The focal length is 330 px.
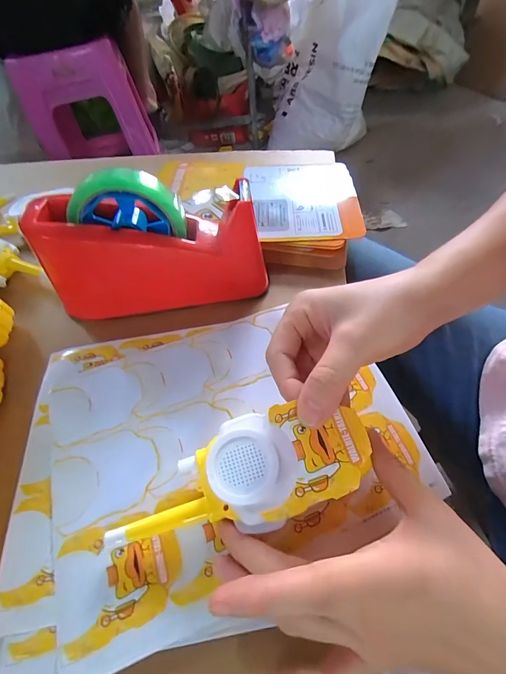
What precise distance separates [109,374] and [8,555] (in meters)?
0.133

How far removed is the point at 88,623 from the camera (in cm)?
18.5

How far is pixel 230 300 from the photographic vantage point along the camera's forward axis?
0.328m

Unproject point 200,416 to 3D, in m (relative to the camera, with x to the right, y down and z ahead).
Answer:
(-0.041, 0.062, 0.255)

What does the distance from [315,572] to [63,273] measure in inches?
11.32

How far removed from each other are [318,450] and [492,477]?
222mm

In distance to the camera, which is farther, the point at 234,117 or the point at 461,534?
the point at 234,117

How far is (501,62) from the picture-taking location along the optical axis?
1.376m

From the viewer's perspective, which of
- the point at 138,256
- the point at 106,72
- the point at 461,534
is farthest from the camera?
the point at 106,72

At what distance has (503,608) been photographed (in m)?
0.151

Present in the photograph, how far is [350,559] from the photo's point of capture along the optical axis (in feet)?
0.487

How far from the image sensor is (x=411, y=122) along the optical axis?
4.680 ft

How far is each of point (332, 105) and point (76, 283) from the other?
3.876 ft

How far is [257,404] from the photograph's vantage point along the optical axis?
10.26 inches

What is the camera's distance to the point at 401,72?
5.059ft

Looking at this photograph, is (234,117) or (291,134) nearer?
(291,134)

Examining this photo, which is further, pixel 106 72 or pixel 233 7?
pixel 233 7

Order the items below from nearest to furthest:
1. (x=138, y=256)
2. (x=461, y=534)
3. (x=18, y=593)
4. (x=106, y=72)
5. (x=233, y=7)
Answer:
1. (x=461, y=534)
2. (x=18, y=593)
3. (x=138, y=256)
4. (x=106, y=72)
5. (x=233, y=7)

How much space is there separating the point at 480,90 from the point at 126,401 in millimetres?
1970

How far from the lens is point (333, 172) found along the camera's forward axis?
1.480 feet

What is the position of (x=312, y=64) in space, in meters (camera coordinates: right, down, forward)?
(0.207, -0.945, 1.131)

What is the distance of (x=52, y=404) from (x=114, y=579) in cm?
14.0

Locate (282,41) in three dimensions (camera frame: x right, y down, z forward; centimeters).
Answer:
(9.5, -94.4, 104.3)
